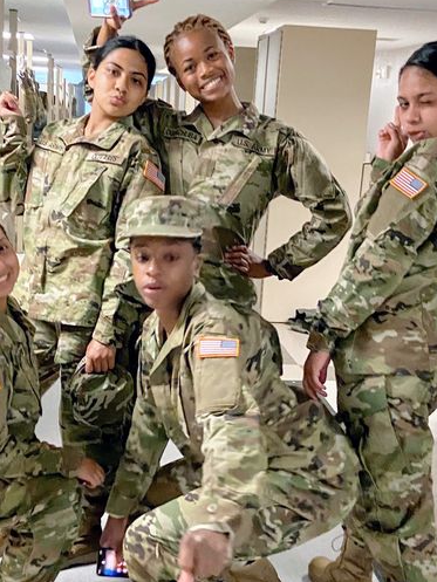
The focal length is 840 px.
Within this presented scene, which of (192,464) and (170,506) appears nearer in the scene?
(170,506)

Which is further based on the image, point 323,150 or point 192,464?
point 323,150

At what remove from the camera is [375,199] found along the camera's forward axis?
2115 millimetres

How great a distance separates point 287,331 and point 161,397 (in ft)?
12.0

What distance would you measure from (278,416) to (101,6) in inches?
54.7

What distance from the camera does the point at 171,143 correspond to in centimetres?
259

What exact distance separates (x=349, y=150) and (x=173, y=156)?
3.71 metres

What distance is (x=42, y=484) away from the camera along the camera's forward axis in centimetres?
220

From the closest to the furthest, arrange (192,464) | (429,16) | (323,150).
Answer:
1. (192,464)
2. (323,150)
3. (429,16)

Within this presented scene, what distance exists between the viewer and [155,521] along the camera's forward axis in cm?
186

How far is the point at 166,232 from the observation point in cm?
186

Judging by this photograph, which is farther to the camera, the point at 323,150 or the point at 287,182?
the point at 323,150

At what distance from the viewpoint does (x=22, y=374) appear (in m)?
2.19

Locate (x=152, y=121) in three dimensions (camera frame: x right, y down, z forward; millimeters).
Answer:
(-206, -530, 2626)

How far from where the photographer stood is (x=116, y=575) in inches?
97.7

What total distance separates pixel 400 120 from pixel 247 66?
5859 millimetres

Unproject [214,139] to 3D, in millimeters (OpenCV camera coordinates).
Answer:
(-12, -443, 2479)

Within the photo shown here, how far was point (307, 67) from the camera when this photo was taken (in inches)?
233

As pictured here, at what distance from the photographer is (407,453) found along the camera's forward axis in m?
2.04

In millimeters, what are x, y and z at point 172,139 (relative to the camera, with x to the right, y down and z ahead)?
(-142, -464, 2585)

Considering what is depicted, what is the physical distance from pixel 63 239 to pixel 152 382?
2.17 ft

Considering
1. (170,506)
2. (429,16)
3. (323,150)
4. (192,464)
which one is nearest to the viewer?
(170,506)

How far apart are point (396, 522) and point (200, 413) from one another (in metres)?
0.62
